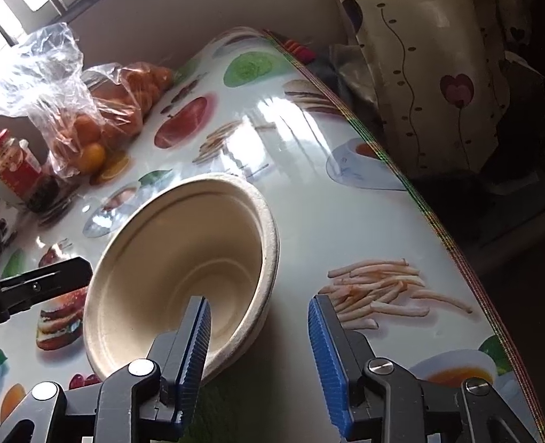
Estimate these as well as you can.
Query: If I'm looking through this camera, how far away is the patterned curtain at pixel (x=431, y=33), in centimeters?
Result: Close to 29.0 centimeters.
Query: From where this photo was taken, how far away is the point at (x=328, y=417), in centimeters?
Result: Depth: 13.1 centimeters.
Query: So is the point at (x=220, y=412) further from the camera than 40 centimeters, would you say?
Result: nope
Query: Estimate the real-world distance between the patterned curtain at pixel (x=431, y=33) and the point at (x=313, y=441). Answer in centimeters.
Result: 38.2 centimeters or so.
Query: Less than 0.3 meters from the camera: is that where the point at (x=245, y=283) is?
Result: yep
